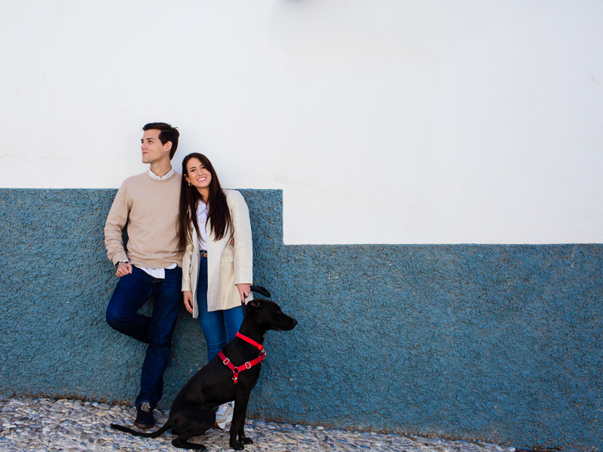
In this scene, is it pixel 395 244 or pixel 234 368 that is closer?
pixel 234 368

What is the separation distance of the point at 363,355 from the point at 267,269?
101 centimetres

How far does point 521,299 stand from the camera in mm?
3247

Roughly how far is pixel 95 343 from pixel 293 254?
173cm

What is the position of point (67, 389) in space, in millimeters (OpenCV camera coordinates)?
(-1863, 1305, 3305)

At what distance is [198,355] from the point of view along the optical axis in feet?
10.8

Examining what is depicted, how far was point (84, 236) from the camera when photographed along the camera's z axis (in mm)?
3252

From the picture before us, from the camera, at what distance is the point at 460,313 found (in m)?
3.24

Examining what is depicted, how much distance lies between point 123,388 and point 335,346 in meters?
1.71

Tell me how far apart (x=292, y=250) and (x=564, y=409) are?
2468 mm

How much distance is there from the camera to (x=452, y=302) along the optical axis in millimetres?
3242

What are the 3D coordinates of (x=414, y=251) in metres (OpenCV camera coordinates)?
(0.88, 0.20, 3.23)

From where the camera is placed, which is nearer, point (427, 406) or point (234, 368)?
point (234, 368)

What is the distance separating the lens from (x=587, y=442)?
3282 millimetres

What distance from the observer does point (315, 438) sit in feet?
10.2

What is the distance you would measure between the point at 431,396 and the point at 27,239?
3.40m

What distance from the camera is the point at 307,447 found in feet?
9.77

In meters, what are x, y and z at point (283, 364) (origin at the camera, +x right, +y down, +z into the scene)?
(-0.14, 1.09, 3.27)

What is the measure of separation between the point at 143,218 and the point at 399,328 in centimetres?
211

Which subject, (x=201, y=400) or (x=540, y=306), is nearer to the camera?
(x=201, y=400)

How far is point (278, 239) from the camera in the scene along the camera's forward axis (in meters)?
3.25
